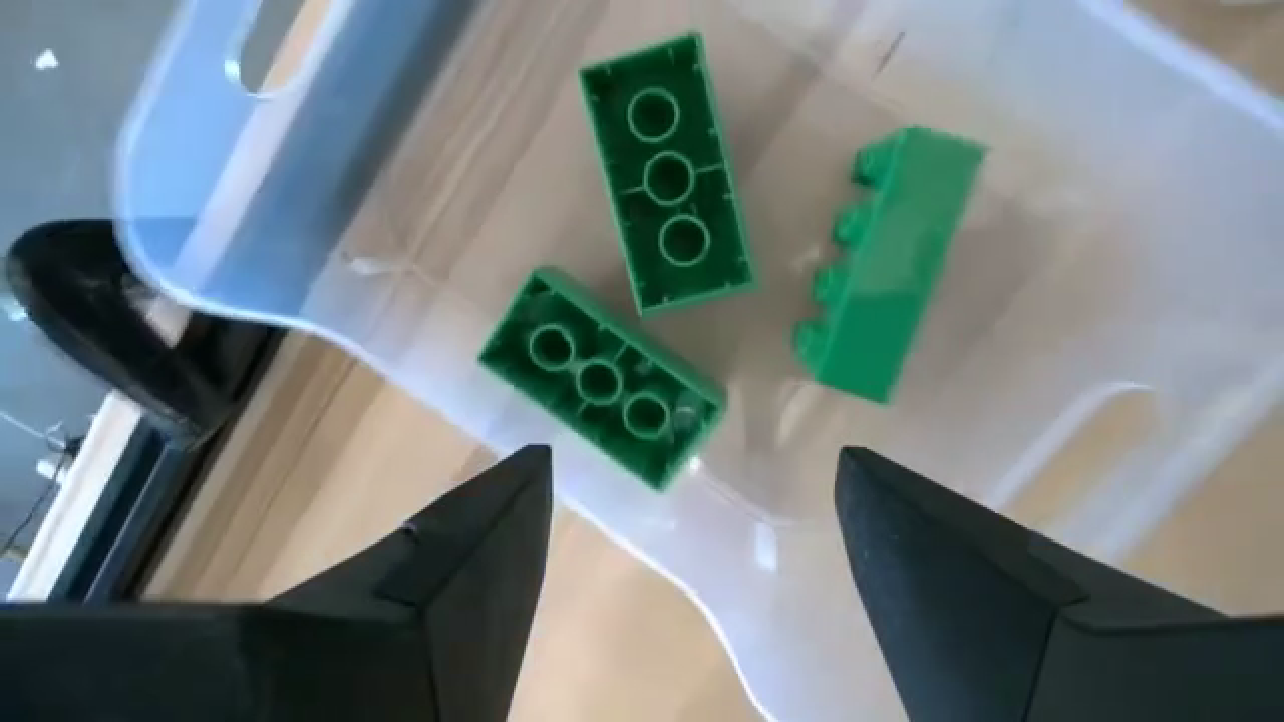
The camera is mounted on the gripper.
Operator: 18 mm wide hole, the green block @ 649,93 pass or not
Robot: No.
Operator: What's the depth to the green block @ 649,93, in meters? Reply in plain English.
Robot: The green block @ 649,93 sits 0.162 m from the camera.
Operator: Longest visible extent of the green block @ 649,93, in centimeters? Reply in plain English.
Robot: Based on the photo, the length of the green block @ 649,93 is estimated at 6.4 cm.
